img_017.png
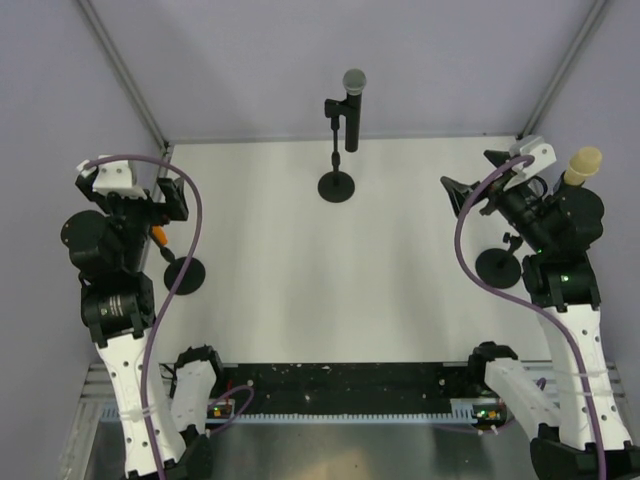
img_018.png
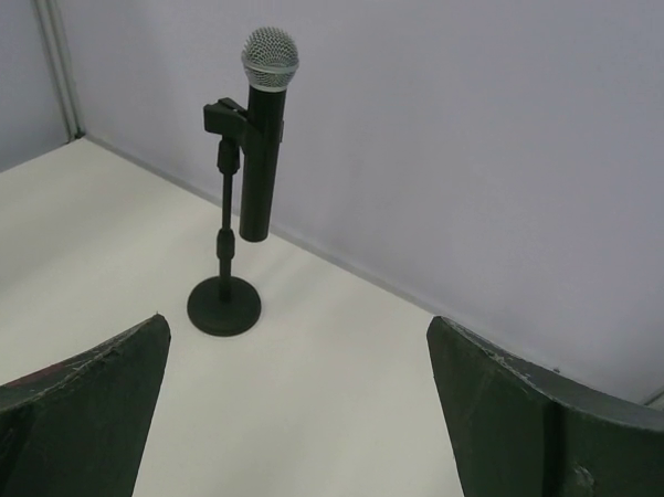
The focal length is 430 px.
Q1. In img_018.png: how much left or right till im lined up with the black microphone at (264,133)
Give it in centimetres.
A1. Left by 4.0 centimetres

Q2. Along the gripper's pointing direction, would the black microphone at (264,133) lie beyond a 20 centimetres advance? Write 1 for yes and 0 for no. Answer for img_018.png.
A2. 1

